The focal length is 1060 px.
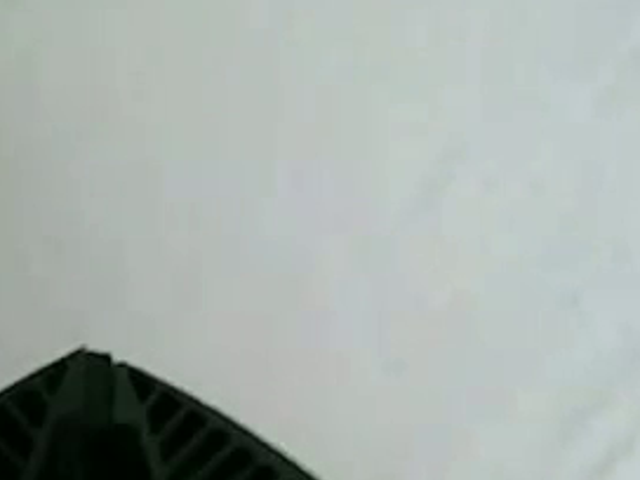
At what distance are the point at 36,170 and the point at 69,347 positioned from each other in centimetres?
3.2

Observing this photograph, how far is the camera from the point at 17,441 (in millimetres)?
112

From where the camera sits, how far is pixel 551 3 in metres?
0.170

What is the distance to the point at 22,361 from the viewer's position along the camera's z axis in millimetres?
181

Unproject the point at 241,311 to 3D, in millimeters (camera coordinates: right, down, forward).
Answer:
(-13, 12, 182)

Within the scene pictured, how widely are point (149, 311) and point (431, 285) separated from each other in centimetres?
4.8

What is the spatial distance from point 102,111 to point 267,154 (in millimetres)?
28

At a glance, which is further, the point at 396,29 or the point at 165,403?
the point at 396,29

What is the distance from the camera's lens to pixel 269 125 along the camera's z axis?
0.171m

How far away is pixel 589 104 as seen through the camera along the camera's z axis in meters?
0.176

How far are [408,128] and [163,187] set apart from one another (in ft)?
0.133

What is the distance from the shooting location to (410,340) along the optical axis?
7.39 inches

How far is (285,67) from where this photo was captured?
6.62 inches

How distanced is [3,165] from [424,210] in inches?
2.74

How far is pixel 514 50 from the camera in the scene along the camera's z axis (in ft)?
0.563

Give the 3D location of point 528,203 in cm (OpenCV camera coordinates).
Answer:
(3.4, -0.6, 18.1)

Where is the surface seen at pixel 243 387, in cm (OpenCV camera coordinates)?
(-1.3, 2.6, 18.8)

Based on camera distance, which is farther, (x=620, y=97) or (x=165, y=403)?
(x=620, y=97)

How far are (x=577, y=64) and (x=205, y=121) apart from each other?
58mm

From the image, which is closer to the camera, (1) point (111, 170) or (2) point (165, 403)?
(2) point (165, 403)

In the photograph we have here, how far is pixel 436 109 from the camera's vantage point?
0.569 ft
